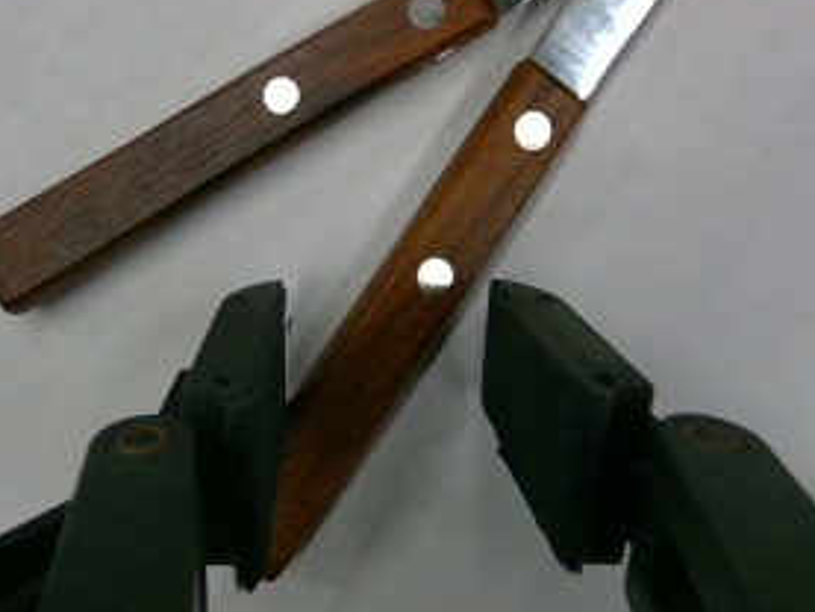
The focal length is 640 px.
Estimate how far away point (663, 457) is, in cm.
6.5
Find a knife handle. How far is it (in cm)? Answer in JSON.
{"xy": [39, 251], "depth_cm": 11.0}
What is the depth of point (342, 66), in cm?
10.5
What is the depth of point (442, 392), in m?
0.115
